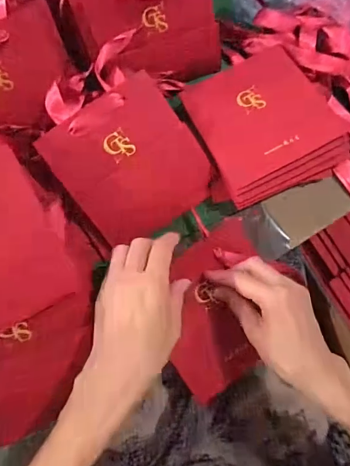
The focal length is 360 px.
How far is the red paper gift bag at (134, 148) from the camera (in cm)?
39.7
